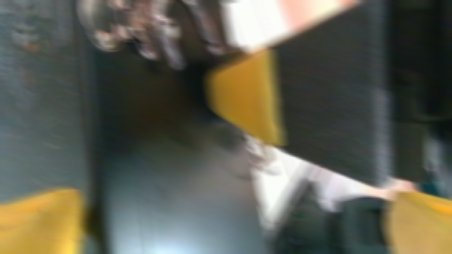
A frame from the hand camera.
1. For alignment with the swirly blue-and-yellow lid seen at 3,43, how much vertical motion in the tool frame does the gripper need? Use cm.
3.1 centimetres up
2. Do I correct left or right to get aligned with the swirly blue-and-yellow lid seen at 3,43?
left
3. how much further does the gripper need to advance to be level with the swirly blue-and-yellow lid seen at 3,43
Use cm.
around 4.1 centimetres
